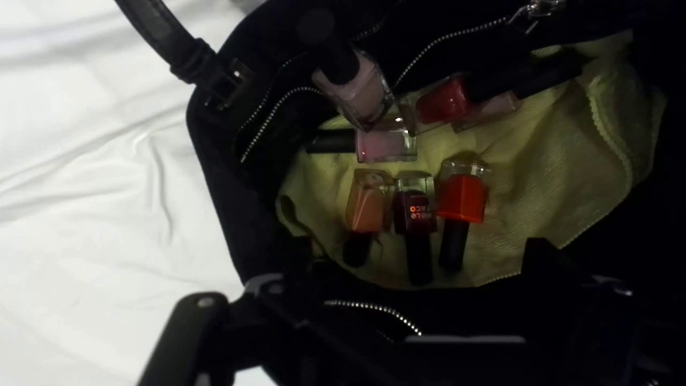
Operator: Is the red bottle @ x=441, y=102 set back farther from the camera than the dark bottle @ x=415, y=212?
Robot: No
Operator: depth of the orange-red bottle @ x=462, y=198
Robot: 28.5 cm
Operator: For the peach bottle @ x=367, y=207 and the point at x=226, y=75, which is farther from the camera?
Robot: The peach bottle @ x=367, y=207
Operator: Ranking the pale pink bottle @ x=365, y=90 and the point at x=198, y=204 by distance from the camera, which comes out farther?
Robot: The point at x=198, y=204
